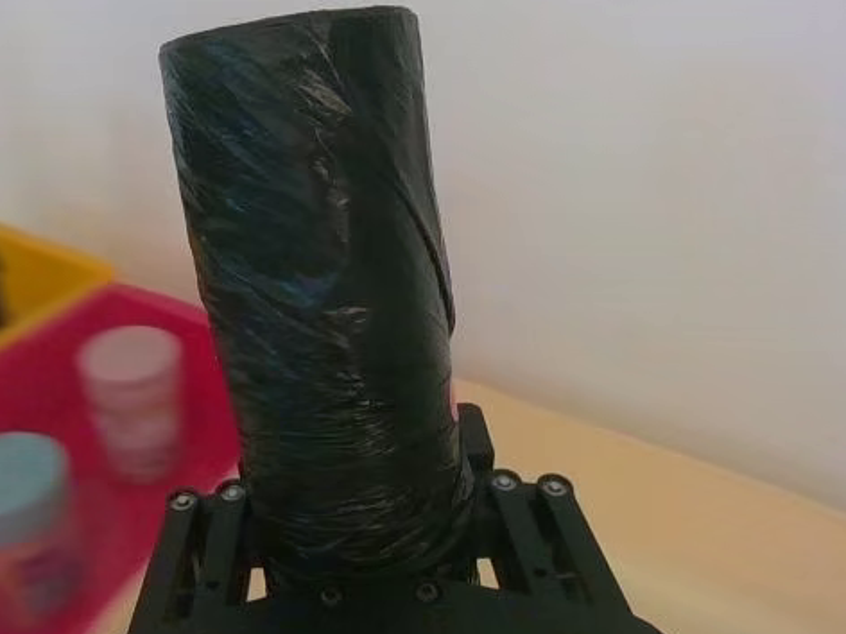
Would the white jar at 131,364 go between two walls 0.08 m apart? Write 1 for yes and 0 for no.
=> 1
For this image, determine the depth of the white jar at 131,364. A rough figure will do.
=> I'd estimate 37 cm.
